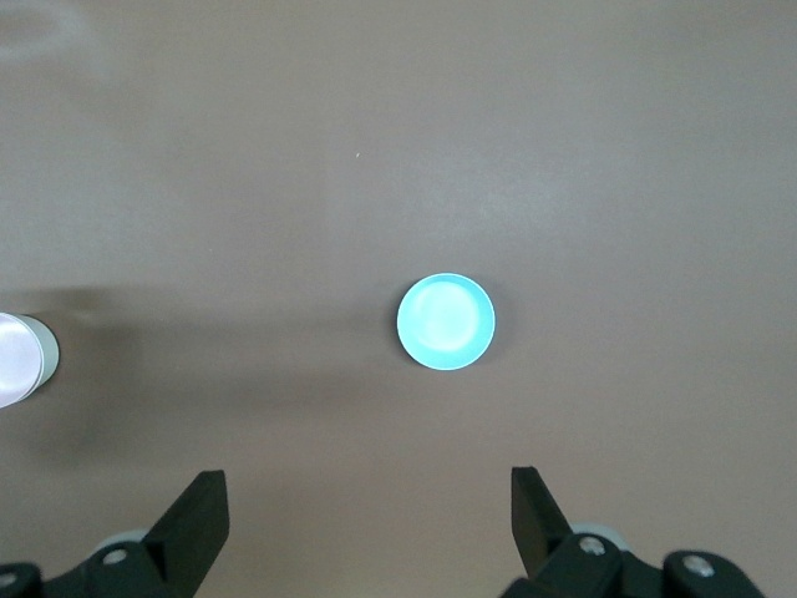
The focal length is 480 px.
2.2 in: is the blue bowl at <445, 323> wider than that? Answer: yes
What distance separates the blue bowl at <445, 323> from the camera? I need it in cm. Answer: 62.8 cm
